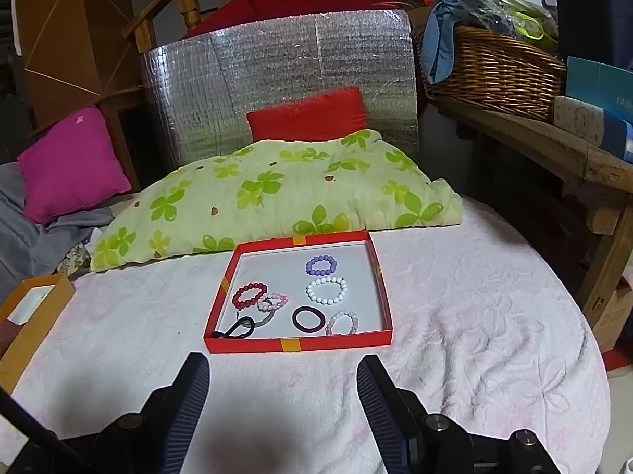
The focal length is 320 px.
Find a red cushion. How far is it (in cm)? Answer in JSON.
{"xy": [333, 114], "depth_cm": 99.5}
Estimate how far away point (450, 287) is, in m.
0.488
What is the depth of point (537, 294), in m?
0.429
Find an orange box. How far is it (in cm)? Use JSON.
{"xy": [15, 360], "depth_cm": 46.3}
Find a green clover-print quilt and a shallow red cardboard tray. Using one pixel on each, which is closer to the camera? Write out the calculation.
Green clover-print quilt: pixel (270, 189), depth ≈ 67.6 cm
Shallow red cardboard tray: pixel (380, 337), depth ≈ 40.7 cm
Compare the depths: 40.7 < 67.6
Answer: shallow red cardboard tray
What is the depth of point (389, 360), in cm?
39.2
